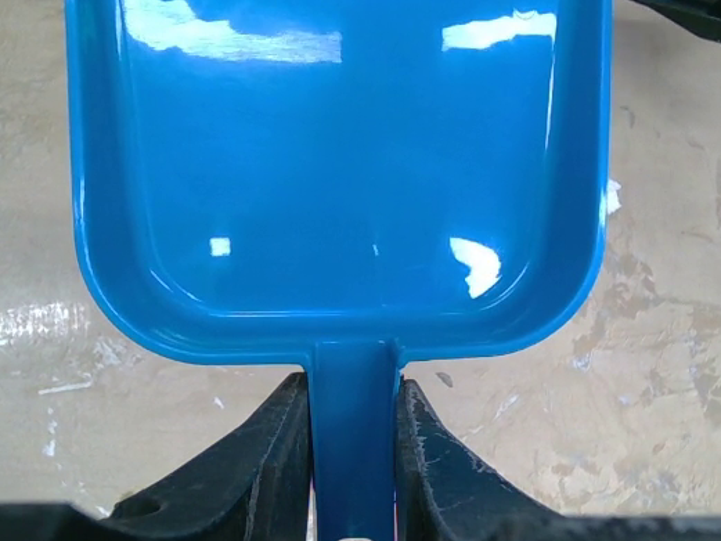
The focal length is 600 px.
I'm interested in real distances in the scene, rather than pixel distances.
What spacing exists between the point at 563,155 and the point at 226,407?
0.869ft

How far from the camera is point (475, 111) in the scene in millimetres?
146

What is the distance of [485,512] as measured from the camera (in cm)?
6.9

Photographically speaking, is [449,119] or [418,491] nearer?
[418,491]

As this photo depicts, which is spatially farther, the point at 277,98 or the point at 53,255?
the point at 53,255

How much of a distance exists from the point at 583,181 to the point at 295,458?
9.1 centimetres

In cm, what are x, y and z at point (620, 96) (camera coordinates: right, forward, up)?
(21.2, 47.9, 14.2)

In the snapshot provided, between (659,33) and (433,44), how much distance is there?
0.456 meters

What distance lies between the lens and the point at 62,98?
0.347 m

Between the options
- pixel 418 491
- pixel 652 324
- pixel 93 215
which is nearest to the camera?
pixel 418 491

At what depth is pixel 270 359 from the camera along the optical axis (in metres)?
0.129

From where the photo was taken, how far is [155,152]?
0.459 feet

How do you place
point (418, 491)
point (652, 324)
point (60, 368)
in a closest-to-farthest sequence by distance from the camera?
point (418, 491), point (60, 368), point (652, 324)

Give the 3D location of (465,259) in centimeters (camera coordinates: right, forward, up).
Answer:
(2.6, 14.8, 0.3)

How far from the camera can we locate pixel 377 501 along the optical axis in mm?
129

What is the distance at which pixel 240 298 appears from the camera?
145mm

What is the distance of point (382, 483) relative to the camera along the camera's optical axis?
0.129 m

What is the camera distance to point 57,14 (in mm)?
353

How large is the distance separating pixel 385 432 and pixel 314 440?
0.016m

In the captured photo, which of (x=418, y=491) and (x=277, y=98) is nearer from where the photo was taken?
(x=418, y=491)

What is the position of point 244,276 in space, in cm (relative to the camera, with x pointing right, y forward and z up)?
(-2.8, 14.4, -0.1)

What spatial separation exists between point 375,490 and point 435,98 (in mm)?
93

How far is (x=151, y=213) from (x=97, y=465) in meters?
0.239
